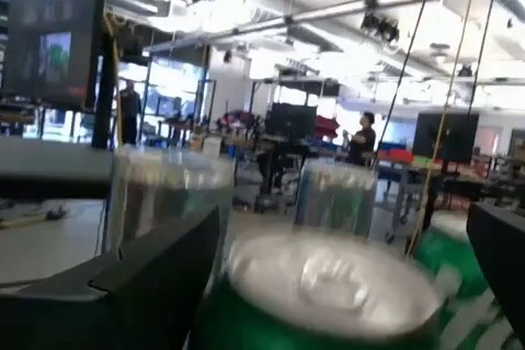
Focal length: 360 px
the silver can located at (337,184) physical width: 5 centimeters.
the green can located at (315,293) observed depth: 8 centimeters.
the silver can located at (337,184) ↔ the green can located at (315,293) distance: 15 centimeters.
